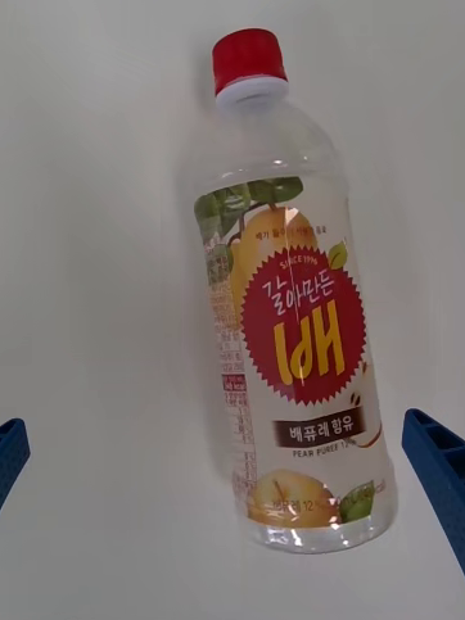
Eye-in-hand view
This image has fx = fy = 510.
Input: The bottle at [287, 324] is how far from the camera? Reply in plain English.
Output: Roughly 18.6 cm from the viewpoint.
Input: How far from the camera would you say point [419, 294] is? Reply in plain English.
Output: 24.5 cm from the camera.
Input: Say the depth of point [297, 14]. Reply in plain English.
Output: Looks like 25.2 cm.
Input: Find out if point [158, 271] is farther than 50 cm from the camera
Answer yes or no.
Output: no
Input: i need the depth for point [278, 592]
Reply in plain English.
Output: Around 23.5 cm.
